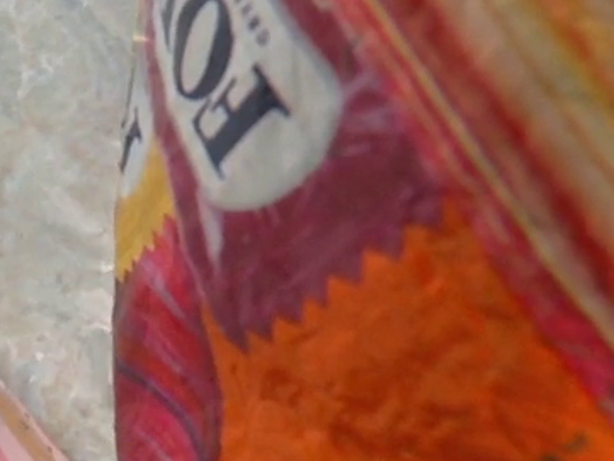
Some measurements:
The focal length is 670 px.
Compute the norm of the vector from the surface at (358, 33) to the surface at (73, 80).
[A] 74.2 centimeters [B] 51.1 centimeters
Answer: B
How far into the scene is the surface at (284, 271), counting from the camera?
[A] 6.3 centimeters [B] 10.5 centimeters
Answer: A
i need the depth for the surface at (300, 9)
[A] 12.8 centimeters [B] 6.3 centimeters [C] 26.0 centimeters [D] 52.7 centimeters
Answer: B
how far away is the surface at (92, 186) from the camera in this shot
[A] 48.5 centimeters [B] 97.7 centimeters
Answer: A
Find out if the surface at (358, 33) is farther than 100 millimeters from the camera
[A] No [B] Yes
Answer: A
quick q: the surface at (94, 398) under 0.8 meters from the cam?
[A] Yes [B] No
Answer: A
